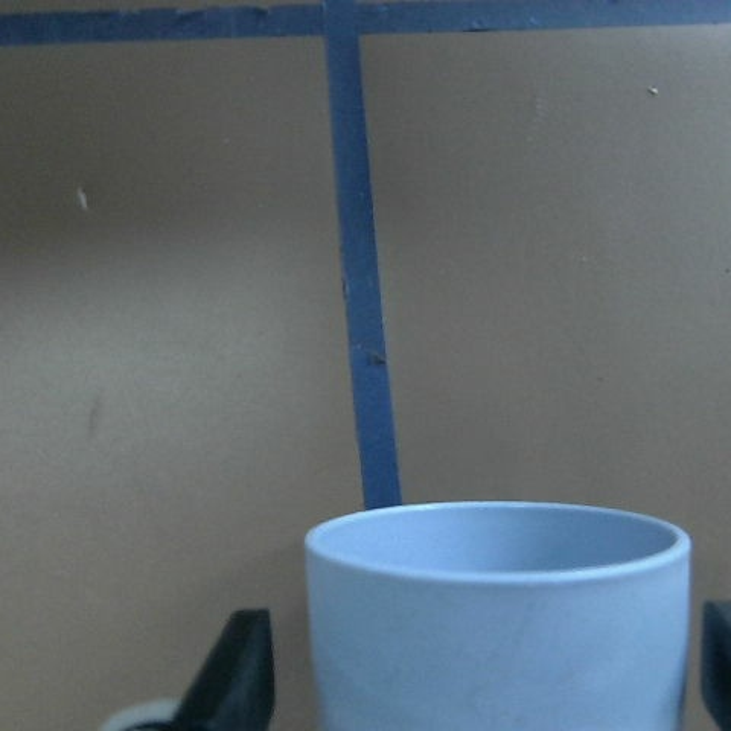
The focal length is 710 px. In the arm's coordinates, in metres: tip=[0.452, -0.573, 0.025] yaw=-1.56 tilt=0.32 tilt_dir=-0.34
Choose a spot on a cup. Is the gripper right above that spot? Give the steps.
Cup: pixel (498, 608)
Spot straight below the gripper: (482, 622)
Offset right in the picture ~ -0.001 m
Offset up in the picture ~ 0.006 m
Picture right, in the arm's axes = (cos(yaw), sin(yaw)) = (cos(-1.56), sin(-1.56)) = (0.011, -1.000)
Picture up, in the arm's axes = (-sin(yaw), cos(yaw)) = (1.000, 0.011)
Move = offset right * picture right + offset up * picture up = -0.001 * (0.011, -1.000) + 0.006 * (1.000, 0.011) = (0.006, 0.001) m
Goal = tip + move = (0.452, -0.573) + (0.006, 0.001) = (0.458, -0.572) m
Distance to move = sqrt(0.006**2 + 0.001**2) = 0.006 m
Lined up (within 0.02 m)? 0.006 < 0.02, so yes
